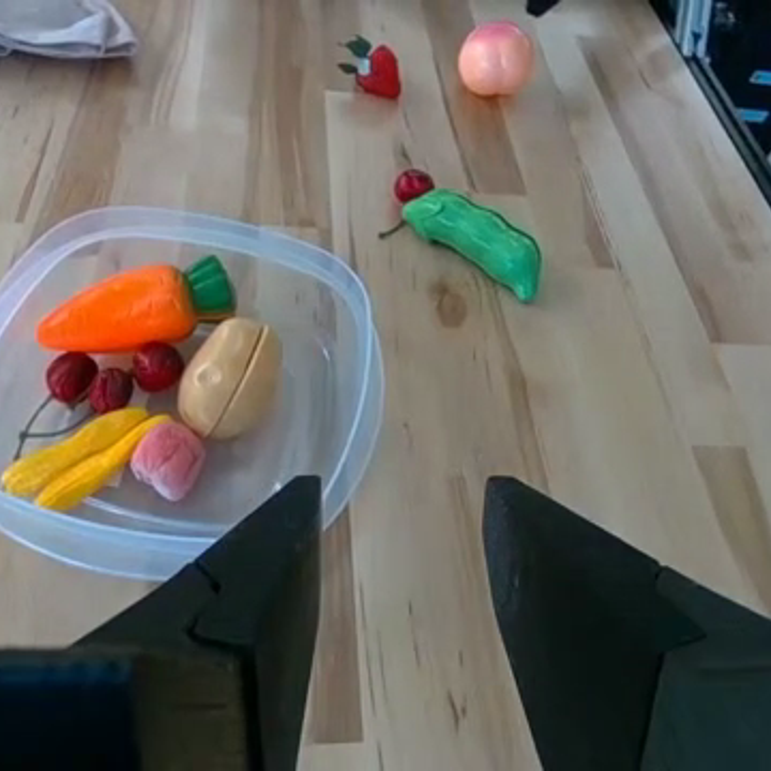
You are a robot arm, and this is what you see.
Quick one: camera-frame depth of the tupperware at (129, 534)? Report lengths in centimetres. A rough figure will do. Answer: It's about 28 cm away.
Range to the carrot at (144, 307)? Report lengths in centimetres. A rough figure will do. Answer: Close to 32 cm.
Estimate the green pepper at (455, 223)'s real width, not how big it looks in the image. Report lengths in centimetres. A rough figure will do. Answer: roughly 3 cm
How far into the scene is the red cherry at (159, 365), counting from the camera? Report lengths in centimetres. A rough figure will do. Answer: I'd estimate 32 cm.
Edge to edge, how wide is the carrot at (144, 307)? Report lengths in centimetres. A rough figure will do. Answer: I'd estimate 4 cm.
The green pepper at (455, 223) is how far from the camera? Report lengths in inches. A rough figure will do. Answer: The camera is 16 in from the green pepper at (455, 223).
